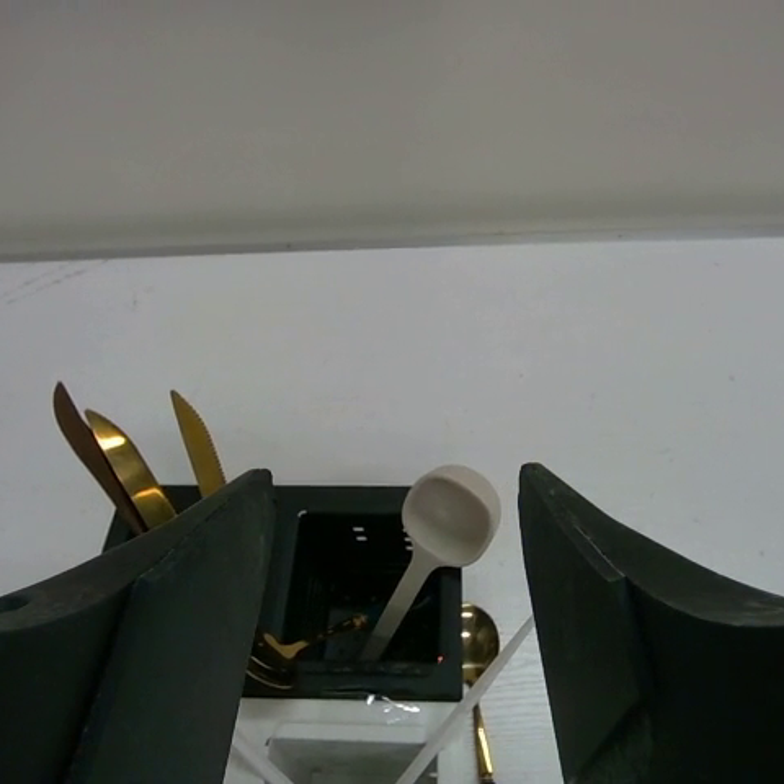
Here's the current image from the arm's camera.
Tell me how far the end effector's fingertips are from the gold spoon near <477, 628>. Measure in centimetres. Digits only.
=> 30.0
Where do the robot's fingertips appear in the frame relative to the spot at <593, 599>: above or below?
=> above
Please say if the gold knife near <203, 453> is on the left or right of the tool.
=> left
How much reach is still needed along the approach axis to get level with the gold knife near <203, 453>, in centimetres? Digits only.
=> 10.6
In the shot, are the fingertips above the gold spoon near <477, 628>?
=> yes
